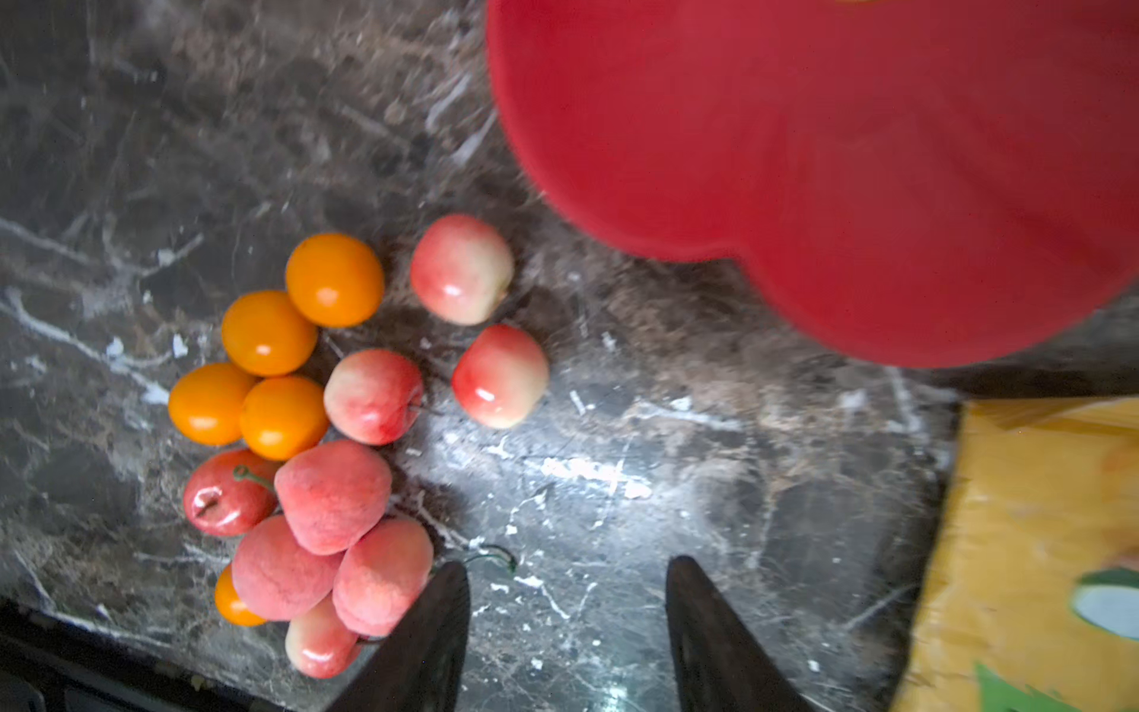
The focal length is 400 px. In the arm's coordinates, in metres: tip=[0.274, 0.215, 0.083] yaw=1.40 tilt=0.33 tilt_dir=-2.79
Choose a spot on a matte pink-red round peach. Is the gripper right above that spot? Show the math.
Matte pink-red round peach: pixel (334, 483)
Spot straight below the gripper: (599, 448)
Error right in the picture ≈ -0.097 m
Error up in the picture ≈ -0.007 m
Picture right, in the arm's axes = (cos(yaw), sin(yaw)) = (cos(1.40), sin(1.40)) = (0.170, 0.985)
Picture up, in the arm's axes = (-sin(yaw), cos(yaw)) = (-0.985, 0.170)
Move = error right × picture right + error up × picture up = -0.097 × (0.170, 0.985) + (-0.007) × (-0.985, 0.170) = (-0.010, -0.097) m
New position = tip + move = (0.274, 0.215) + (-0.010, -0.097) = (0.264, 0.118) m
Distance to move = √((-0.010)² + (-0.097)²) = 0.098 m
Lined up (within 0.02 m)? 0.098 ≥ 0.02, so no
